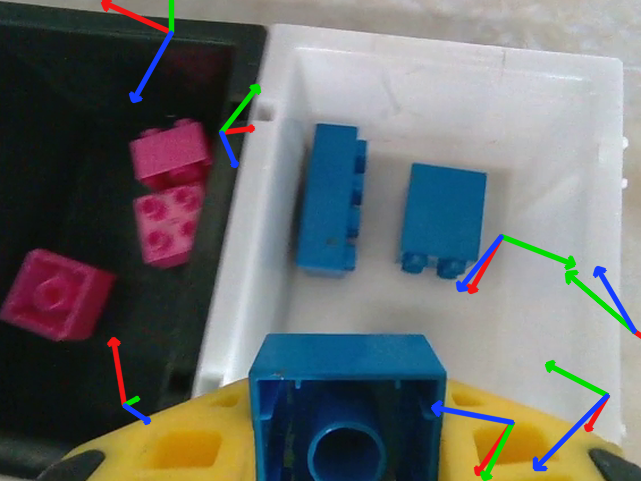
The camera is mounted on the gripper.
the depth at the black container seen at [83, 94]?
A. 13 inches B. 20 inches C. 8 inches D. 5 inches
C
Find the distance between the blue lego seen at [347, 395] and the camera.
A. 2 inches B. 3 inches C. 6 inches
B
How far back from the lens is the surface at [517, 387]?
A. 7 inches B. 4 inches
A
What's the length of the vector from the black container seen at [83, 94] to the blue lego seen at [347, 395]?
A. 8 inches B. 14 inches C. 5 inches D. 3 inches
A
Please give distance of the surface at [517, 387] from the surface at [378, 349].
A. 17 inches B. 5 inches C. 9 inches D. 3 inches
B
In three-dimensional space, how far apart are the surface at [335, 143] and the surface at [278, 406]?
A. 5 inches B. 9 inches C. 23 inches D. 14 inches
A
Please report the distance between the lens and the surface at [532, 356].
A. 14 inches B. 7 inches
B
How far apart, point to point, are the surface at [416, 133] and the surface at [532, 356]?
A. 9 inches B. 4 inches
B
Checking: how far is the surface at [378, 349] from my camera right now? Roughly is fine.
3 inches
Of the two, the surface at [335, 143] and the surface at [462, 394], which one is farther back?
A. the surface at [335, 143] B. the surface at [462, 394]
A
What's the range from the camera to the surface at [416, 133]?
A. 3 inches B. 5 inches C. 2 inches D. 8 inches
D
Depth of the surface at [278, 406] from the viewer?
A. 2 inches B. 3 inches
B
